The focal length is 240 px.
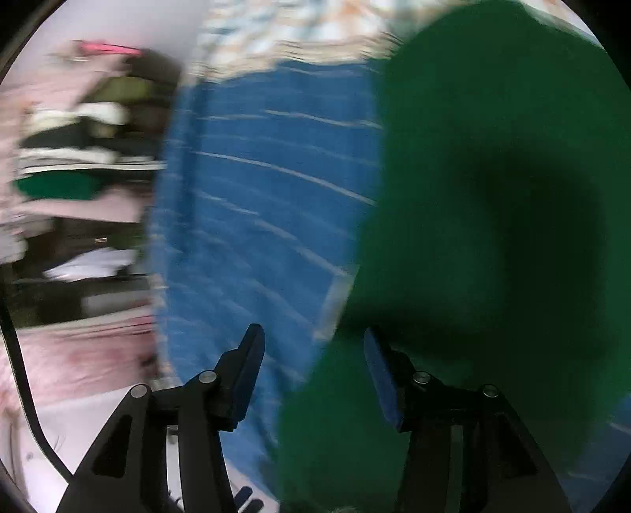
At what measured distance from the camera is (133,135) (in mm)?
993

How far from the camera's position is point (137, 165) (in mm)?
1040

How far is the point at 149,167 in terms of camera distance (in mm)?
1113

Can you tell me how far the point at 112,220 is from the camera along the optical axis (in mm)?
1055

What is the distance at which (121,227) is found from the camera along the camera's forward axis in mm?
1126

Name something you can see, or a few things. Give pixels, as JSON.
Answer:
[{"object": "blue sheet", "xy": [268, 205]}]
